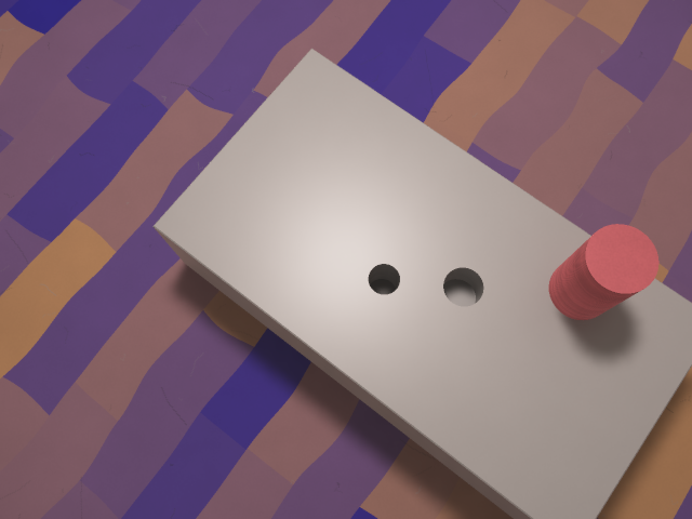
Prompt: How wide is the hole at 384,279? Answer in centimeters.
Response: 1.2 centimetres

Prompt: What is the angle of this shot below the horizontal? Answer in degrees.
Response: 74 degrees

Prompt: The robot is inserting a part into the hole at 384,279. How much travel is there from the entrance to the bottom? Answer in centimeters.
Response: 2.2 centimetres

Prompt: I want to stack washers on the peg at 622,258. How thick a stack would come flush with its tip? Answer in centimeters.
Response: 4.2 centimetres

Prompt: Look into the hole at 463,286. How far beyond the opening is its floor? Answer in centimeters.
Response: 1.7 centimetres

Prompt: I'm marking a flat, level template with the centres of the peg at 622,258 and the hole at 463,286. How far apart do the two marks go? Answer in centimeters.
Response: 4.3 centimetres

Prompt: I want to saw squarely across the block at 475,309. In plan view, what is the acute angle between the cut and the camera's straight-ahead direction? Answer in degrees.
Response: 38 degrees

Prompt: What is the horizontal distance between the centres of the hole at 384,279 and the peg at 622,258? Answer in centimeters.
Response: 7.3 centimetres

